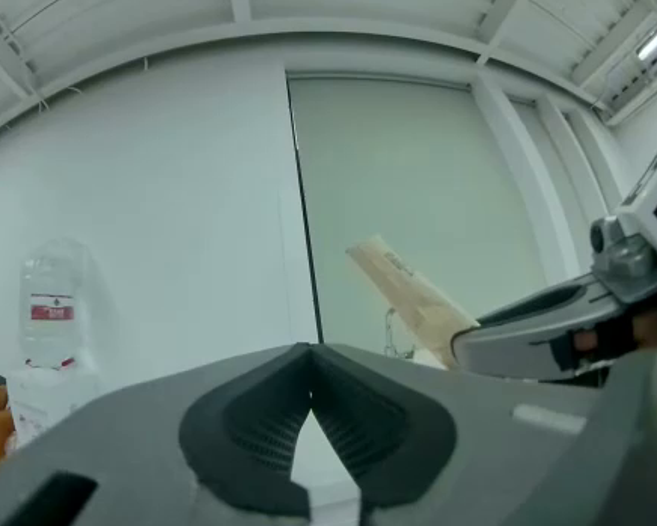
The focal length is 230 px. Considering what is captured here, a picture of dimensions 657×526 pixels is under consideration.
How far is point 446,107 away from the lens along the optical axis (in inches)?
60.29

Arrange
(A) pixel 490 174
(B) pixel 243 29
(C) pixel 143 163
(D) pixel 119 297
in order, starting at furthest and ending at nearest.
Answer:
1. (A) pixel 490 174
2. (B) pixel 243 29
3. (C) pixel 143 163
4. (D) pixel 119 297

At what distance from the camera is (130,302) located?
0.77 metres

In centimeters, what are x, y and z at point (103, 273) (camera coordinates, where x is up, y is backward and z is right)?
(-8.0, -76.7, -102.3)

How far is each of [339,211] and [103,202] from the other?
1.27 meters

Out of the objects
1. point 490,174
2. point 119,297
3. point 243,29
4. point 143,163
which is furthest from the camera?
point 490,174

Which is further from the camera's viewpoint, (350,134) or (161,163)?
(350,134)

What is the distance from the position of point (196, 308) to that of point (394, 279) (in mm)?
860

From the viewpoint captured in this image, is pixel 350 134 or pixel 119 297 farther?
pixel 350 134

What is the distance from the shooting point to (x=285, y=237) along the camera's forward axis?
3.034 ft

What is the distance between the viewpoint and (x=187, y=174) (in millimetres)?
915

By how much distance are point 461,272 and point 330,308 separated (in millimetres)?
812

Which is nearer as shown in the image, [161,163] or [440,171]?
[161,163]

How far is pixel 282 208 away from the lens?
37.37 inches

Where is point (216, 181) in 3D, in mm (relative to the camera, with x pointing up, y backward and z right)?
(370, -928, -517)

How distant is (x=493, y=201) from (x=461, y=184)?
11.49 inches

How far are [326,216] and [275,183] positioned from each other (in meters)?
0.34

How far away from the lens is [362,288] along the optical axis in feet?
3.79

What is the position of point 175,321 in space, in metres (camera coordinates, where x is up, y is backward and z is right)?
(-0.250, -0.792, -0.603)

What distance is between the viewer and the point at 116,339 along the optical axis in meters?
0.73

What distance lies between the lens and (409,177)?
1330 millimetres

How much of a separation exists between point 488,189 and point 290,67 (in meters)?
1.71

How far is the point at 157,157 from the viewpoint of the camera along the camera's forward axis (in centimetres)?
90.8
